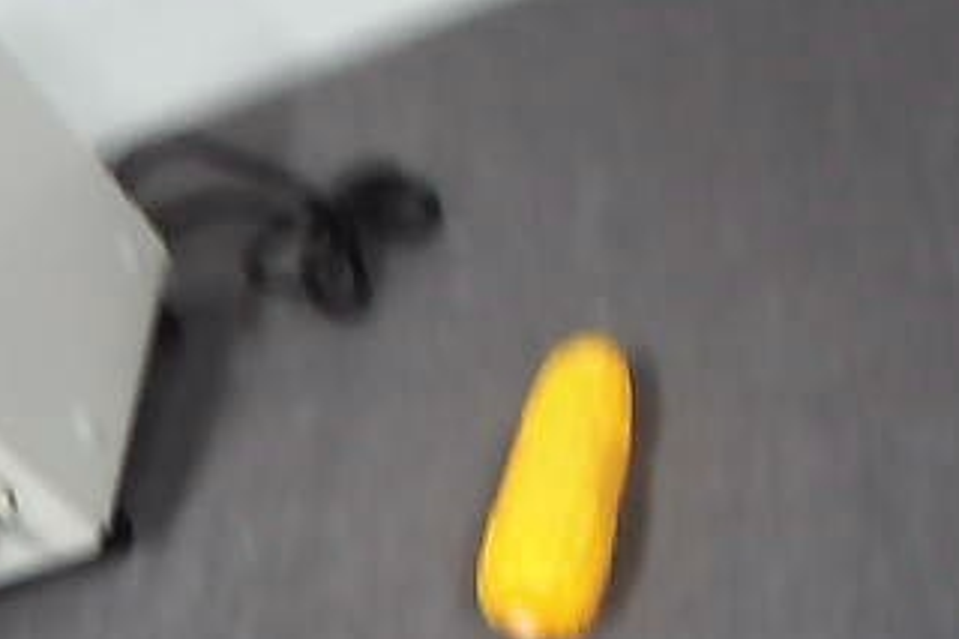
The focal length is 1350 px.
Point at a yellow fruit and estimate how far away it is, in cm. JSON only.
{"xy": [555, 511], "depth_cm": 46.6}
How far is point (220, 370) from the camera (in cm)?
67.2
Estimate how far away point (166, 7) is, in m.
0.809
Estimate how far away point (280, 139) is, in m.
0.790
